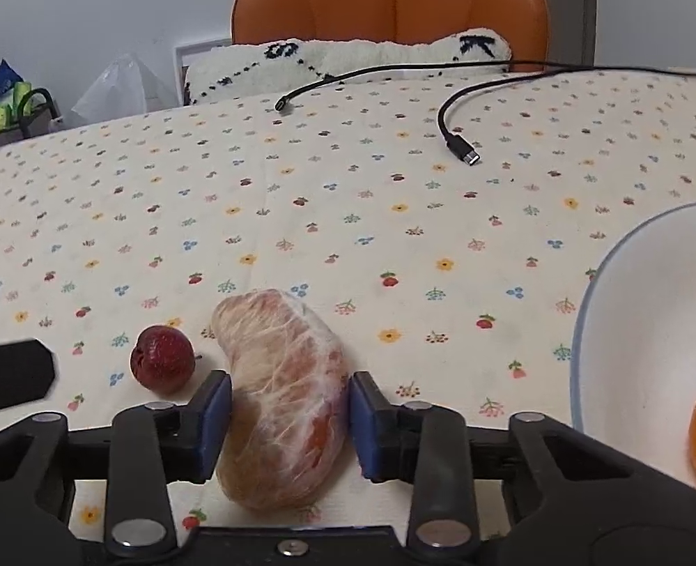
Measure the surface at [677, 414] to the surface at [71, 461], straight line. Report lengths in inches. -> 6.8
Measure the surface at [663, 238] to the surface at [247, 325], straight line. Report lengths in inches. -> 6.0
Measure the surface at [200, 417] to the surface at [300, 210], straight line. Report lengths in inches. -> 7.1
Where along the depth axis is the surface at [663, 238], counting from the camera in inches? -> 6.6
